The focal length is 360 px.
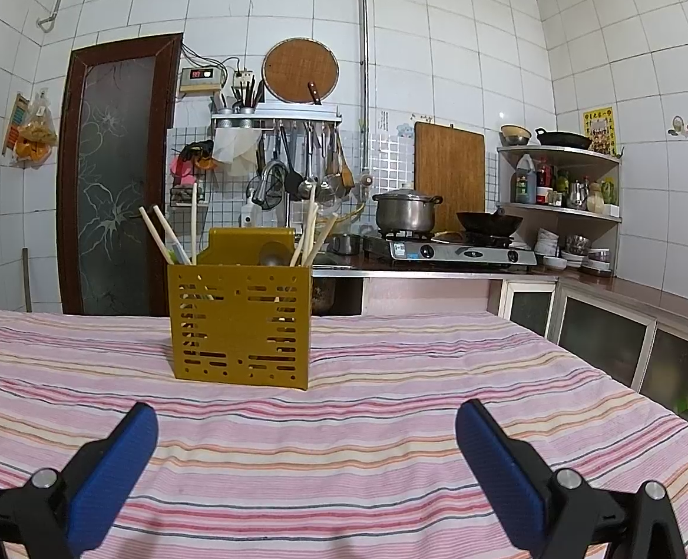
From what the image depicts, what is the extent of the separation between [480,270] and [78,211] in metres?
1.907

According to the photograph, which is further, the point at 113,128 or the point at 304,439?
the point at 113,128

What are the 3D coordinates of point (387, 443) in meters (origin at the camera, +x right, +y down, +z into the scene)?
(0.039, 0.134, 0.276)

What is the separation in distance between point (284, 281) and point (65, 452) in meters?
0.262

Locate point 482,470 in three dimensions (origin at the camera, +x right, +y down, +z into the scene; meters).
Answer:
(0.040, 0.052, 0.086)

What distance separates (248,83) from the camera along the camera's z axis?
1502 millimetres

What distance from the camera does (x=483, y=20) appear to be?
174.7 cm

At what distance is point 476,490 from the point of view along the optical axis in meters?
0.214

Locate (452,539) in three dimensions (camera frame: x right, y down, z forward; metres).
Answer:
(0.071, 0.155, 0.171)

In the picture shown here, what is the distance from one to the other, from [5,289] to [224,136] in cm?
134.6

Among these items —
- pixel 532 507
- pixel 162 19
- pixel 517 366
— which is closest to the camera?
pixel 532 507

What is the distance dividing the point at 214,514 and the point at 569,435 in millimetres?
304

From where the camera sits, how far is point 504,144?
1.890 m

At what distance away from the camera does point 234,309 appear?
0.360 meters

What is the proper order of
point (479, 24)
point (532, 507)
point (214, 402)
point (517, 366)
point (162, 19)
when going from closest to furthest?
point (532, 507) → point (214, 402) → point (517, 366) → point (162, 19) → point (479, 24)

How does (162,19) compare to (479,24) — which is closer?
(162,19)

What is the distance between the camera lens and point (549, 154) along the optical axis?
168.2cm

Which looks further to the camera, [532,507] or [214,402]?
[214,402]

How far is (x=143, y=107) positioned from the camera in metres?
1.449

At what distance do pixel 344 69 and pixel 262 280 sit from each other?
1664mm

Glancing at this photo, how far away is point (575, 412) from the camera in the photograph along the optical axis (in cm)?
30.0

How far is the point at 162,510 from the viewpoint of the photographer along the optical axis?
0.572 feet

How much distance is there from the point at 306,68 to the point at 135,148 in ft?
3.045
